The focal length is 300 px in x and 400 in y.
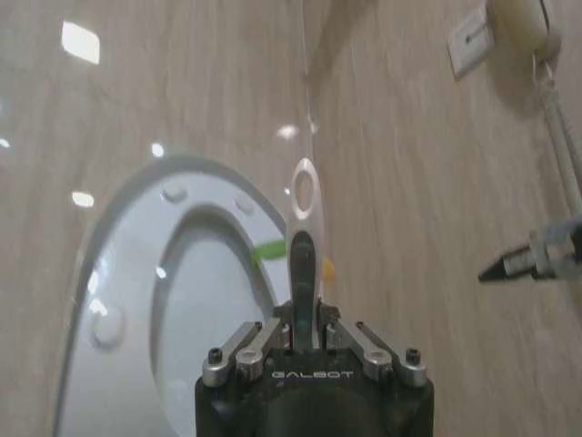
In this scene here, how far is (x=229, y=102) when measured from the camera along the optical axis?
1028 millimetres

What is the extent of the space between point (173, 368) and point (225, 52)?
34.38 inches

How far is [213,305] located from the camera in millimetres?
521

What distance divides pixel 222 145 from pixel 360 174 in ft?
1.51

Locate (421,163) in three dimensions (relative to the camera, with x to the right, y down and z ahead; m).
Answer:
(0.333, -0.115, 0.764)

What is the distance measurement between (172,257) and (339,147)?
0.71 metres

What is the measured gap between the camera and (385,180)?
33.91 inches

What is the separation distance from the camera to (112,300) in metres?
0.39

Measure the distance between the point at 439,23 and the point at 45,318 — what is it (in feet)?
3.46

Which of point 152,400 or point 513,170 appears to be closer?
point 152,400

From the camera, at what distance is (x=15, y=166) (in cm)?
67.3

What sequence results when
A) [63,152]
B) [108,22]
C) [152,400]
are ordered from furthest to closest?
[108,22]
[63,152]
[152,400]

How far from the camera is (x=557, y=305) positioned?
50.1 centimetres

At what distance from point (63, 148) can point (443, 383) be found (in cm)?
100.7

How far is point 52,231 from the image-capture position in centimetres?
67.0

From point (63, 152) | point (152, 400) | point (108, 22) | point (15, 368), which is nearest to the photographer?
point (152, 400)

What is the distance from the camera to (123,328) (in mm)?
375

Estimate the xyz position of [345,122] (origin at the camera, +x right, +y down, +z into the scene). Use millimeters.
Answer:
(183, -268, 1053)

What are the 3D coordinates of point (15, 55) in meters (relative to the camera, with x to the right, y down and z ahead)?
(-0.690, -0.311, 0.727)

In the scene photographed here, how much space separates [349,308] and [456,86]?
0.55 m

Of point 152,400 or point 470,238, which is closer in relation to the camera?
point 152,400

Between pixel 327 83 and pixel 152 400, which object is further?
pixel 327 83

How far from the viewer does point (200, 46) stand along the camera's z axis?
3.303 ft
